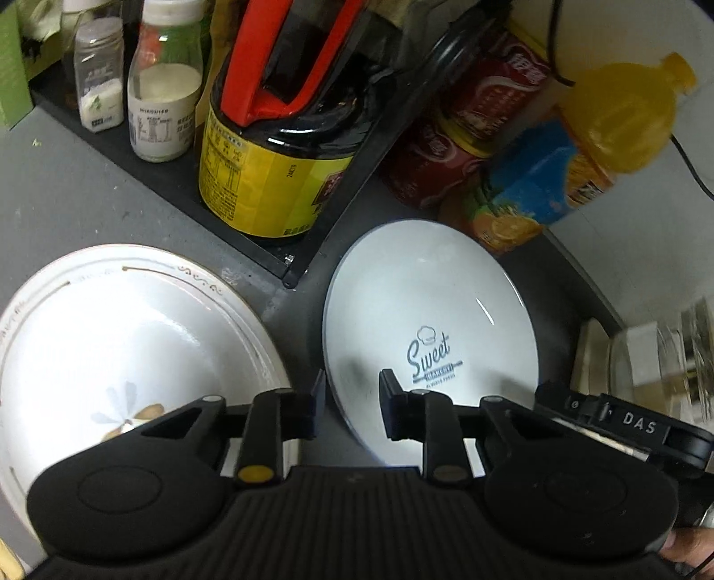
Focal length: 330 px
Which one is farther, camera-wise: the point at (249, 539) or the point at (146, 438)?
The point at (146, 438) is deeper.
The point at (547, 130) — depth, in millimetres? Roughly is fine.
Close to 191 millimeters.
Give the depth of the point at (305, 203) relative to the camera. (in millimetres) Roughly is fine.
Somewhere near 185 millimeters.
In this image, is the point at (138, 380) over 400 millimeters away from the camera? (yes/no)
No
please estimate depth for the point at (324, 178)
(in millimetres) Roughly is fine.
The point at (324, 178) sits about 170 millimeters away.
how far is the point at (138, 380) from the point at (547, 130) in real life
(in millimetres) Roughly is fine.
Around 325 millimeters, point to point.
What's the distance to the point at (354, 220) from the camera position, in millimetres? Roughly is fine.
It's about 278 millimeters away.
